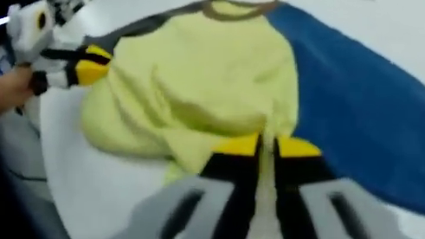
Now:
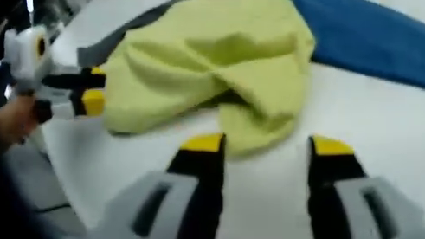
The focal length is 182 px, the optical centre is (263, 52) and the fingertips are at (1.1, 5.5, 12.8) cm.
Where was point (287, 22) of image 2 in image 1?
[273, 81]
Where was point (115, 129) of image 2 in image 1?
[87, 136]
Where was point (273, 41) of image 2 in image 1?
[240, 117]
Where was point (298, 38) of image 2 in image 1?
[269, 121]
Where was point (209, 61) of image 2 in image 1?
[170, 115]
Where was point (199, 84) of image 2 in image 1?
[152, 139]
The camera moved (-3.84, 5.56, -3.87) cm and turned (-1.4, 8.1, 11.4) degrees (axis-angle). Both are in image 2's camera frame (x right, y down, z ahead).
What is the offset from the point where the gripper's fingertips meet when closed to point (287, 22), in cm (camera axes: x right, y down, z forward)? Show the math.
In image 1: (273, 81)
Lens distortion: small
Without the rotation = (273, 81) rotated by (1.4, -8.1, -11.4) degrees = (252, 76)
Disparity in y = 76 − 22 = 54 px
Pixels from centre = 76 − 52 = 24 px
Depth = (focal length × move down − pixels from centre × move ahead) / disparity = (182 × 5.56 − 24 × (-3.87)) / 54 = (1011.92 − (-92.88)) / 54 = 1104.8 / 54 = 20.5 cm
Right of the camera = (x − centre x) × depth / focal length = (287 − 263) × 20.5 / 182 = 2.7 cm
Down from the camera = (y − centre y) × depth / focal length = (22 − 52) × 20.5 / 182 = -3.4 cm
Offset = (right, down, depth) − fingertips = (2.7, -3.4, 20.5) − (1.1, 5.5, 12.8) = (1.6, -8.9, 7.7) cm
Between the fingers? no
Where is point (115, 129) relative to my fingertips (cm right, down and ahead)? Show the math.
In image 1: (87, 136)
Lens distortion: too large to triangulate
Depth by eye ≈ 13.5 cm
Right of the camera ≈ -16.0 cm
Down from the camera ≈ 8.3 cm
Offset = (right, down, depth) − fingertips = (-16.0, 8.3, 13.5) − (1.1, 5.5, 12.8) = (-17.1, 2.8, 0.7) cm
Between the fingers? no
